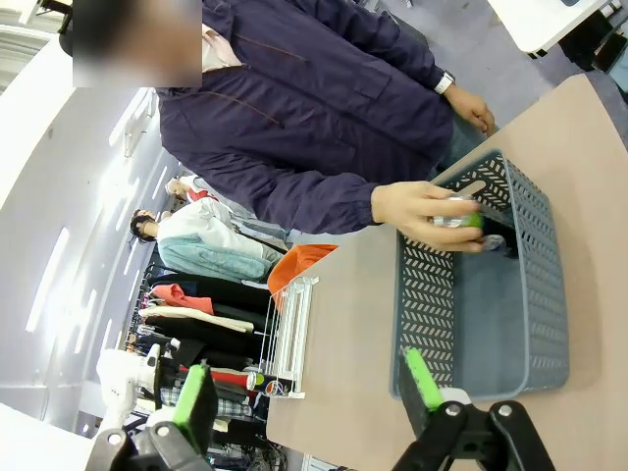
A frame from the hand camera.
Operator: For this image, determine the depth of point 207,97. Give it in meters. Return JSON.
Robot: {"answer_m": 0.593}
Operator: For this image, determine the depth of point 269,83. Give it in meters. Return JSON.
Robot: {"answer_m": 0.590}
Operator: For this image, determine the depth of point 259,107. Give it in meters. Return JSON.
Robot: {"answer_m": 0.603}
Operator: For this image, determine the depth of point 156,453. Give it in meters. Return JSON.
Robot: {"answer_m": 0.083}
